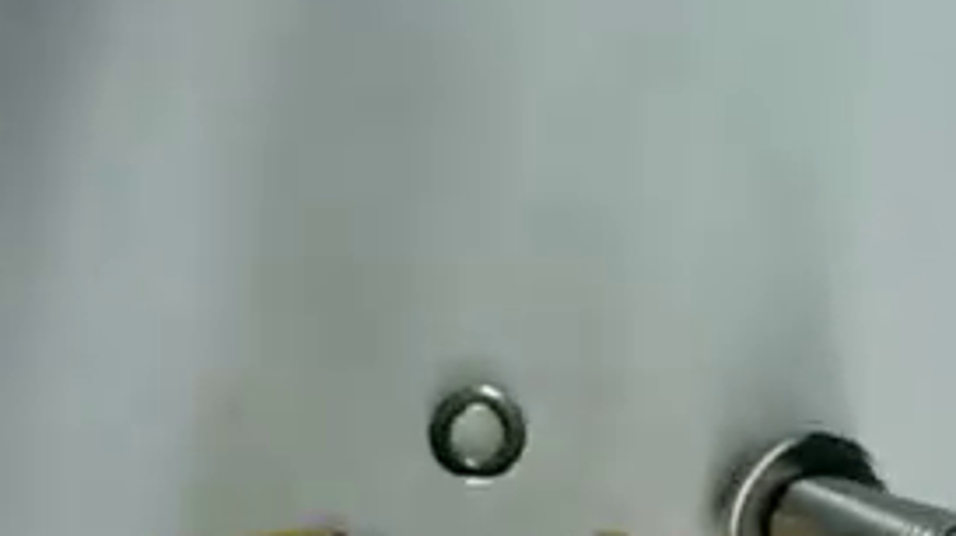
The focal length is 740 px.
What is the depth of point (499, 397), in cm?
14.5
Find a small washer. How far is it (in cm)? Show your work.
Location: (474, 401)
Edge pixels: (428, 434), (523, 434)
Size in the image = 523 − 428 = 95 px
True size ≈ 1.9 cm
Distance = focal length × true size ÷ size in the image = 740 × 1.9 ÷ 95 = 14.8 cm
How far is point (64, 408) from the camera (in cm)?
14.8
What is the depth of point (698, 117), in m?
0.15
